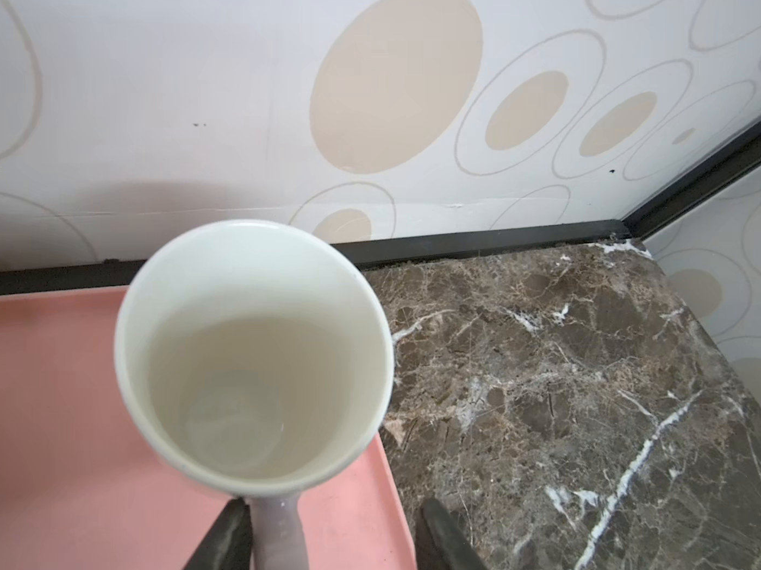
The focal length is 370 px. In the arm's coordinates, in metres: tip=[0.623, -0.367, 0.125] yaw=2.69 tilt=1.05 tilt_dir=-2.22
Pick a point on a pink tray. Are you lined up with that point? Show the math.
Pink tray: at (59, 550)
Spot straight below the gripper: (261, 538)
Gap right in the picture ≈ -0.081 m
Gap up in the picture ≈ -0.004 m
Picture right, in the arm's axes = (cos(yaw), sin(yaw)) = (cos(2.69), sin(2.69)) = (-0.900, 0.436)
Picture up, in the arm's axes = (-sin(yaw), cos(yaw)) = (-0.436, -0.900)
Move = gap right × picture right + gap up × picture up = -0.081 × (-0.900, 0.436) + (-0.004) × (-0.436, -0.900) = (0.075, -0.032) m
Target = tip + move = (0.623, -0.367) + (0.075, -0.032) = (0.698, -0.399) m
Length of the move = √(0.075² + (-0.032)²) = 0.082 m
Lined up (within 0.02 m)? 0.082 ≥ 0.02, so no
